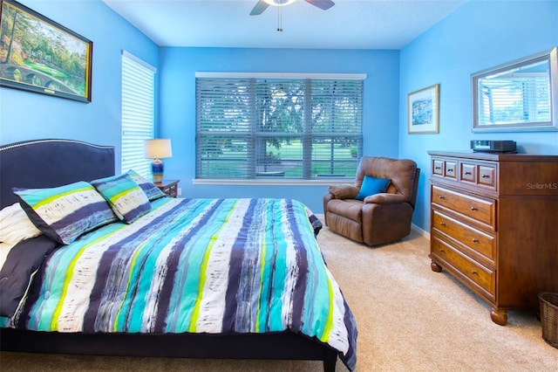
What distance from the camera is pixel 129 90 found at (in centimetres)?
408

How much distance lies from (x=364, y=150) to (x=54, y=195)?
4.24 meters

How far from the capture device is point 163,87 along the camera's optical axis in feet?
16.4

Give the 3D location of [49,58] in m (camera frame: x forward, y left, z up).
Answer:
(2.63, 1.83, 1.02)

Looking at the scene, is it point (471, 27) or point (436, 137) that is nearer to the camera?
point (471, 27)

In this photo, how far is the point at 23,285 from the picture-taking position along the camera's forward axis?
1623mm

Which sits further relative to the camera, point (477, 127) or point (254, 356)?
point (477, 127)

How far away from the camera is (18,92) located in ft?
7.73

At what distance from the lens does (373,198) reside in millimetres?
3926

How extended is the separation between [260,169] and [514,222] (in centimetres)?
355

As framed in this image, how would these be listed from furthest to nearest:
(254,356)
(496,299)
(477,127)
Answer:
1. (477,127)
2. (496,299)
3. (254,356)

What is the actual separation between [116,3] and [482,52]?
3712mm

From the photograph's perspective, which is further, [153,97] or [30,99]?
[153,97]

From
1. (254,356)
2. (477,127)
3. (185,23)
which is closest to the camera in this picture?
(254,356)

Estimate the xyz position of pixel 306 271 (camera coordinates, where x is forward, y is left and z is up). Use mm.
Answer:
(1664, -138, -428)

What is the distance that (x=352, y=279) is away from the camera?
119 inches

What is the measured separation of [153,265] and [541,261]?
249cm

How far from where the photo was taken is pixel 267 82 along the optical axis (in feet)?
16.5

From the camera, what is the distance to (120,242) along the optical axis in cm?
185

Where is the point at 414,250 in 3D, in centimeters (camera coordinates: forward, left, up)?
(387, -159, -75)

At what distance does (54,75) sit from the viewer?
2693 mm

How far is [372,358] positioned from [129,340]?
1.34 meters

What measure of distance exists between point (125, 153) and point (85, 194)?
6.34 feet
